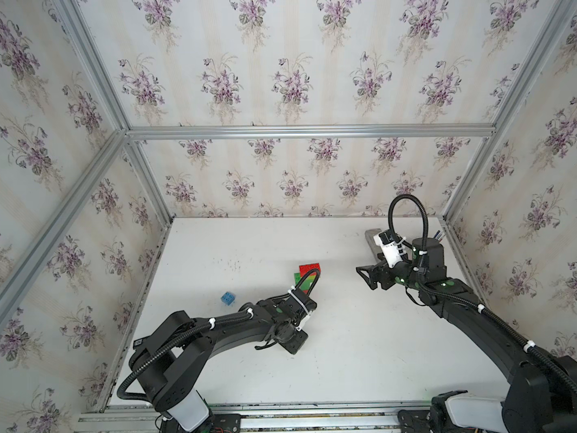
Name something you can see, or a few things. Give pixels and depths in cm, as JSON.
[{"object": "small blue lego brick", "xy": [228, 297], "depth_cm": 97.0}]
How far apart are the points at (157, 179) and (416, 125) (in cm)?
93.9
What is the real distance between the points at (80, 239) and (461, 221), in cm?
130.5
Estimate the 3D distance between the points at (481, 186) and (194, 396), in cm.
112.2
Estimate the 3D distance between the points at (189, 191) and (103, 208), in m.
0.338
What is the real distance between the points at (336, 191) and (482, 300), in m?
0.659
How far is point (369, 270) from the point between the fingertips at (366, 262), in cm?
10.3
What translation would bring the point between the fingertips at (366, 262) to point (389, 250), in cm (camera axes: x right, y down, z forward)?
3.5, -3.6, -10.1
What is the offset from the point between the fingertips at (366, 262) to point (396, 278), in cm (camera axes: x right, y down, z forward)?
5.0, 3.2, -11.0
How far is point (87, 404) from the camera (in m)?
0.791
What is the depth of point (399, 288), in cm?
75.4
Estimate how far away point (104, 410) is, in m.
0.797
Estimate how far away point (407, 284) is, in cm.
70.9
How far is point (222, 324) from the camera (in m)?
0.522
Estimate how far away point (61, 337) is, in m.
0.725
